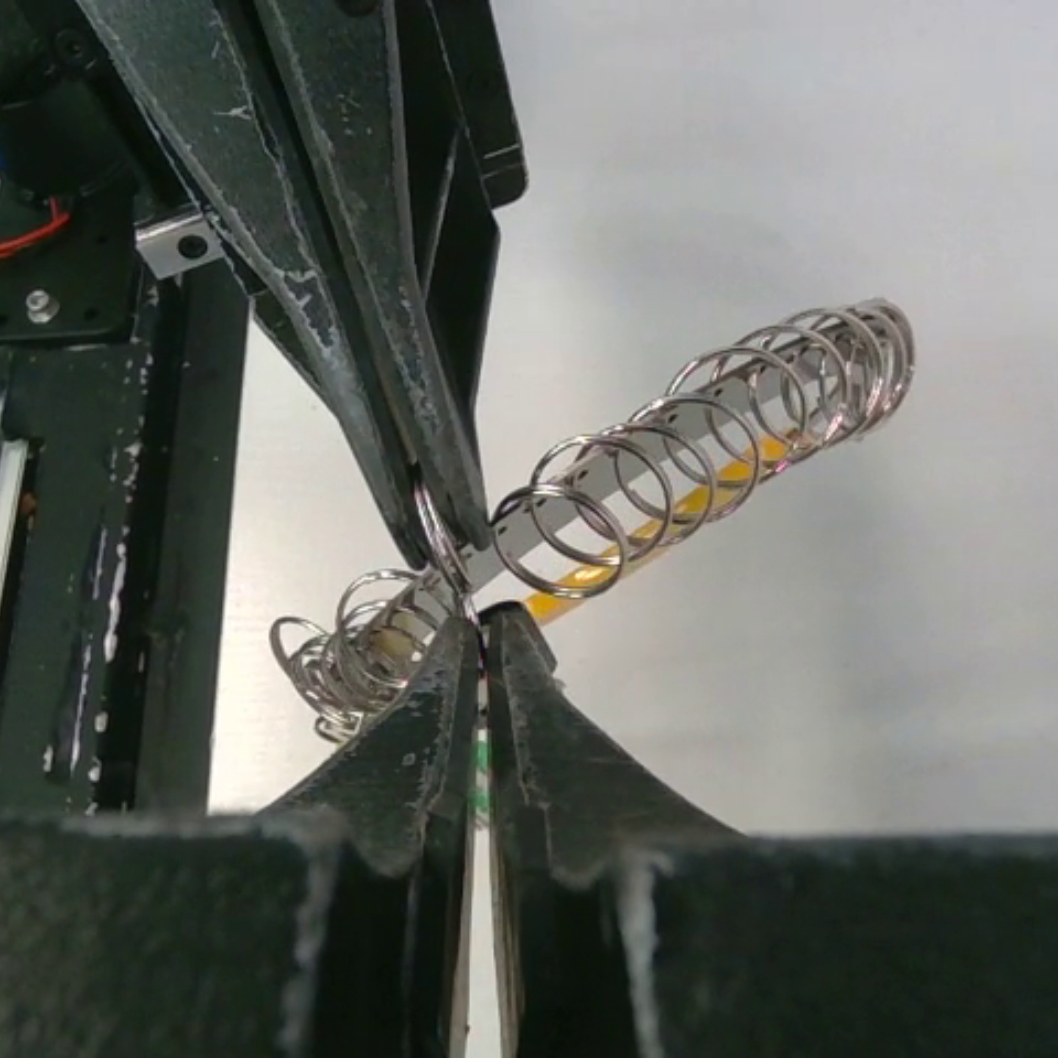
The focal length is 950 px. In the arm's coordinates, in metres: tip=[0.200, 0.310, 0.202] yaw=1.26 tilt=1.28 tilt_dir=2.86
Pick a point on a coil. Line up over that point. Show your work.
Coil: at (565, 512)
Spot straight below the gripper: (533, 793)
Offset right in the picture ≈ 0.014 m
Offset up in the picture ≈ 0.020 m
Picture right, in the arm's axes = (cos(yaw), sin(yaw)) = (cos(1.26), sin(1.26)) = (0.306, 0.952)
Picture up, in the arm's axes = (-sin(yaw), cos(yaw)) = (-0.952, 0.306)
Move = offset right · picture right + offset up · picture up = 0.014 · (0.306, 0.952) + 0.020 · (-0.952, 0.306) = (-0.015, 0.019) m
New position = tip + move = (0.200, 0.310) + (-0.015, 0.019) = (0.185, 0.329) m
Length of the move = √((-0.015)² + 0.019²) = 0.024 m
Lined up to begin with (within 0.02 m)? 0.024 ≥ 0.02, so no
